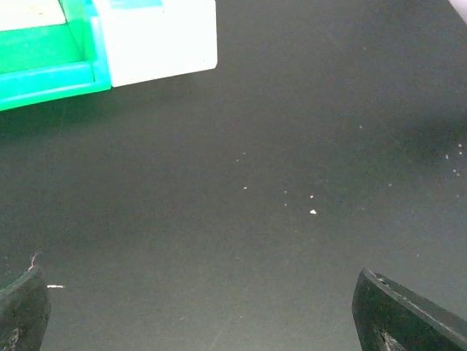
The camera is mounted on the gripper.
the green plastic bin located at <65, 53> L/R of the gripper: left
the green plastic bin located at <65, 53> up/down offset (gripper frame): up 35 mm
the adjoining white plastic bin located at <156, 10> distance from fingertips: 398 mm
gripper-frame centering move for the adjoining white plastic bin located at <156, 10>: left 60 mm / up 77 mm
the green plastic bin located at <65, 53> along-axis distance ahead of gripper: 303 mm
